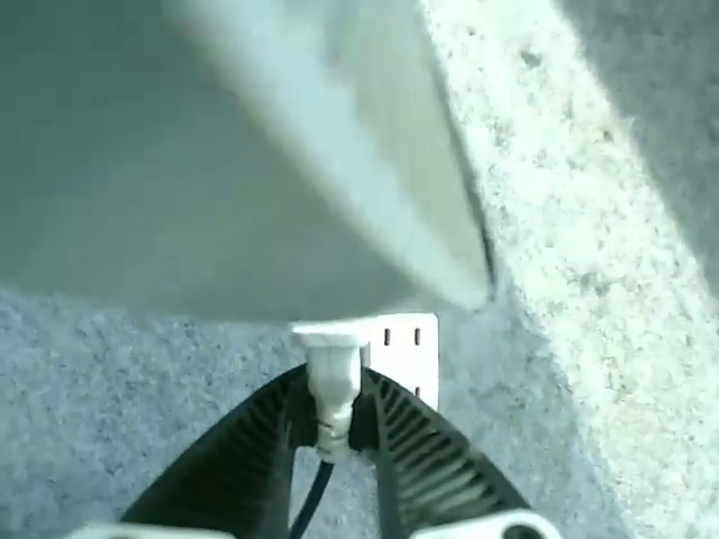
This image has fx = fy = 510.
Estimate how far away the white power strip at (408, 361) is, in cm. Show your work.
Actual size ≈ 2.9 cm
Endpoints: (367, 361), (438, 361)
Size in pixels = 438 - 367 = 71 px
Depth = focal length × actual size / size in pixels = 510 × 2.9 / 71 = 20.8 cm
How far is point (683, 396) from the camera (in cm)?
23.2
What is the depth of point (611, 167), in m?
0.232
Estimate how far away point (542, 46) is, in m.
0.228
